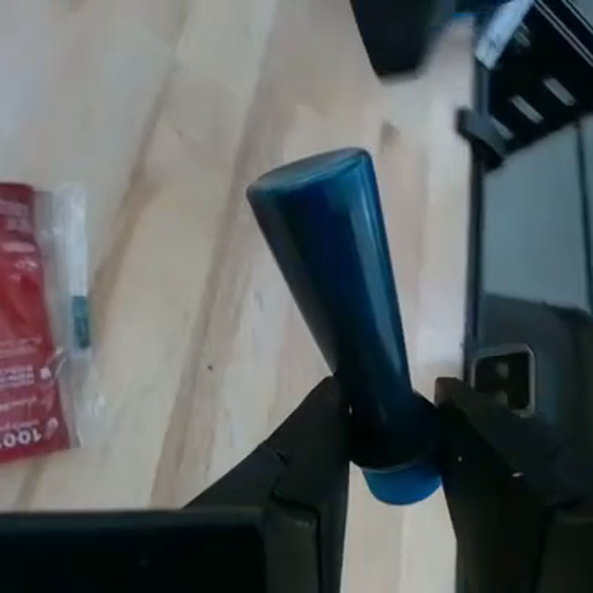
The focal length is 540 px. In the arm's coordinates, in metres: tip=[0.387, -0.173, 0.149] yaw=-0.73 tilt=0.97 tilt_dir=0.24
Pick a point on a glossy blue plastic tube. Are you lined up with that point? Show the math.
Glossy blue plastic tube: at (345, 289)
Where the gripper would land if it went straight down: (135, 458)
Offset right in the picture ≈ -0.026 m (measured parallel to the ground, though from here the point appears right of the landing spot)
Offset up in the picture ≈ 0.010 m
Picture right, in the arm's axes = (cos(yaw), sin(yaw)) = (cos(-0.73), sin(-0.73)) = (0.745, -0.667)
Picture up, in the arm's axes = (-sin(yaw), cos(yaw)) = (0.667, 0.745)
Move = offset right × picture right + offset up × picture up = -0.026 × (0.745, -0.667) + 0.010 × (0.667, 0.745) = (-0.013, 0.025) m
Target = tip + move = (0.387, -0.173) + (-0.013, 0.025) = (0.374, -0.148) m
Distance to move = √((-0.013)² + 0.025²) = 0.028 m
Lined up (within 0.02 m)? 0.028 ≥ 0.02, so no
